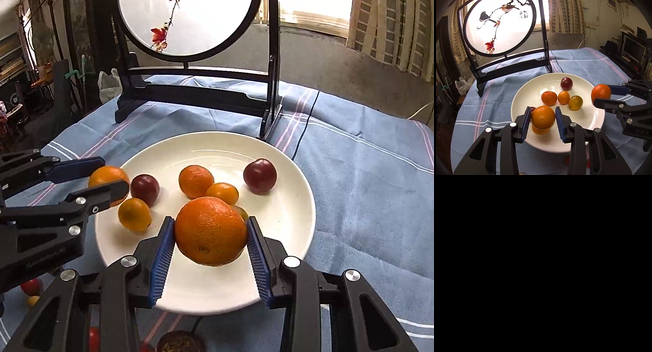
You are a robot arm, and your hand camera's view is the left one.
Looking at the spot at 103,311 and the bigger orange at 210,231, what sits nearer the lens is the spot at 103,311.
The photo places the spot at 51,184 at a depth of 31 centimeters.
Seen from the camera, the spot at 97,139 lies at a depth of 40 centimeters.
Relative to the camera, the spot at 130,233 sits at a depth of 23 centimeters.
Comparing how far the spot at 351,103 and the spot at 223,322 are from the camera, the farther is the spot at 351,103.
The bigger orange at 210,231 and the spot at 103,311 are 7 centimeters apart.
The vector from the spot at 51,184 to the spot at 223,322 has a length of 37 centimeters.
